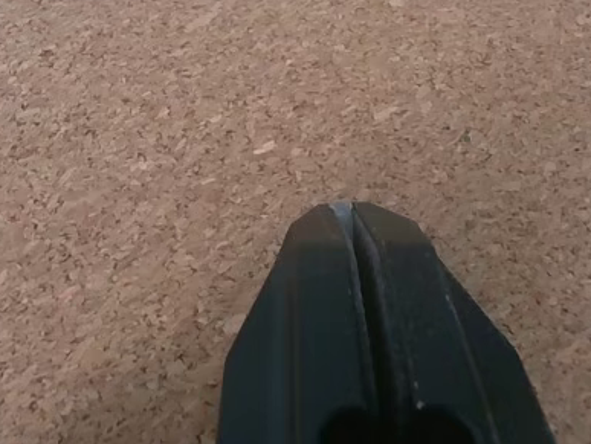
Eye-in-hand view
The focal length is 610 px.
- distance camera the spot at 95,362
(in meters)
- 0.097 meters
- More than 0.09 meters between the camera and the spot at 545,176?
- yes
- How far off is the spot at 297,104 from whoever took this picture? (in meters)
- 0.125 meters
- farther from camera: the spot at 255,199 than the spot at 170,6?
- no
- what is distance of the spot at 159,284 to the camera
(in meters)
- 0.104 meters
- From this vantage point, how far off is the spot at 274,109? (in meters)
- 0.124 meters
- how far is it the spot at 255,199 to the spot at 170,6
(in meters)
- 0.059 meters
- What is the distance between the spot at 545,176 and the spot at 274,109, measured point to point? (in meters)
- 0.055 meters
